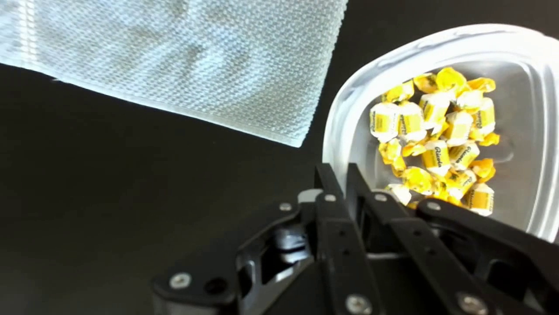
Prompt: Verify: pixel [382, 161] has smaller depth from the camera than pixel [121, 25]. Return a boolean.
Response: true

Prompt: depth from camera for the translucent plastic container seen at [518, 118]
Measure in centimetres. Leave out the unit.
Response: 20.0

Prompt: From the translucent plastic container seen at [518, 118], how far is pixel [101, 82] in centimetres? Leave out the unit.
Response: 32.3

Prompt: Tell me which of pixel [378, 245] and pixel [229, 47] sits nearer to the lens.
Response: pixel [378, 245]

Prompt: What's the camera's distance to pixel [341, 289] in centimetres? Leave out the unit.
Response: 7.3

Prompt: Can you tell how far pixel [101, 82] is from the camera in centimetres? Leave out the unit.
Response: 28.7

